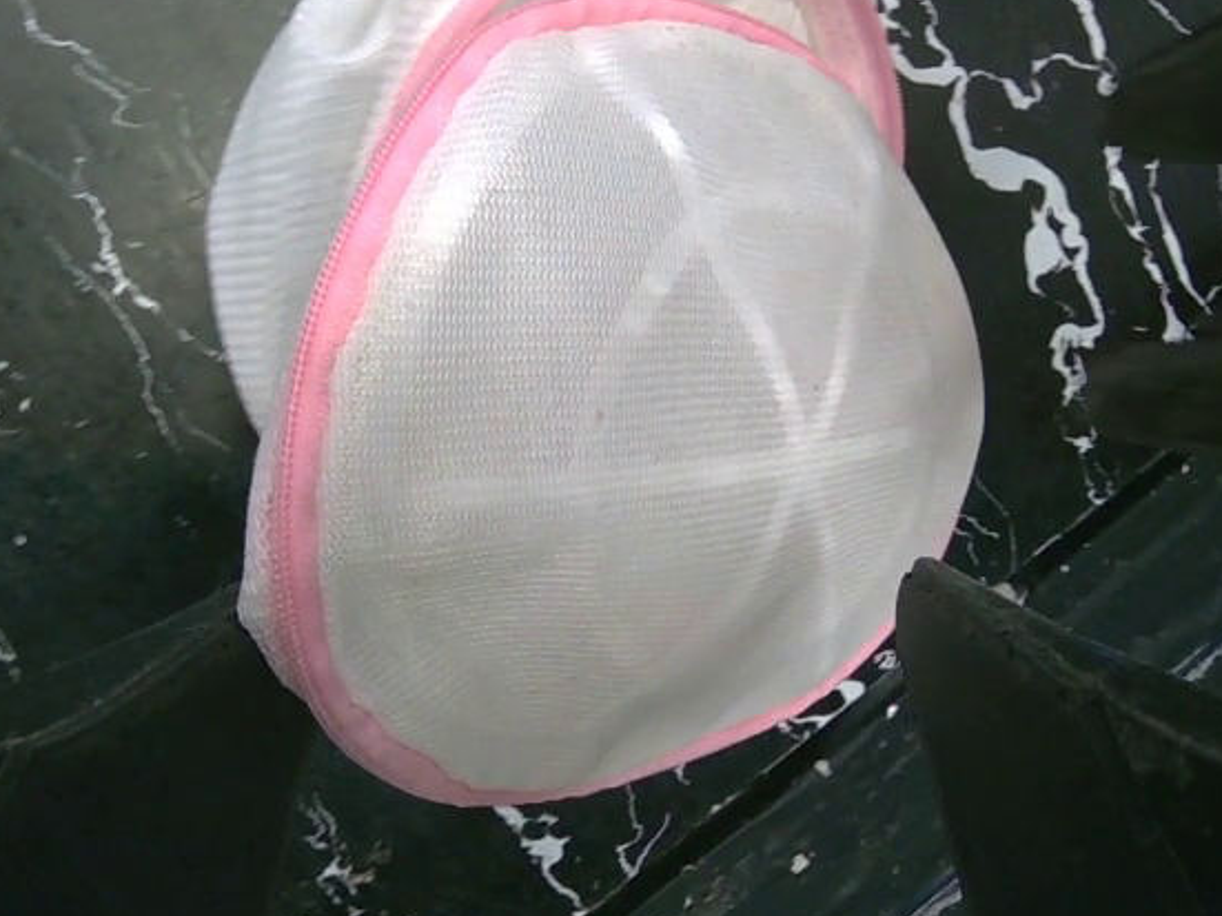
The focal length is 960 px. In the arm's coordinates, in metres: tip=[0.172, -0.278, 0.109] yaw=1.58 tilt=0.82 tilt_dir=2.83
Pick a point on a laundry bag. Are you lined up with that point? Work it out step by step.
Laundry bag: pixel (597, 324)
Where the gripper would land if it went straight down: (615, 571)
Gap right in the image: about -0.006 m
Gap up in the image: about 0.038 m
Image right, in the arm's axes = (cos(yaw), sin(yaw)) = (cos(1.58), sin(1.58)) = (-0.009, 1.000)
Image up, in the arm's axes = (-sin(yaw), cos(yaw)) = (-1.000, -0.009)
Move = gap right * image right + gap up * image up = -0.006 * (-0.009, 1.000) + 0.038 * (-1.000, -0.009) = (-0.038, -0.006) m
Goal = tip + move = (0.172, -0.278) + (-0.038, -0.006) = (0.134, -0.284) m
Distance to move = sqrt((-0.038)^2 + (-0.006)^2) = 0.038 m
Lined up (within 0.02 m)? 0.038 >= 0.02, so no
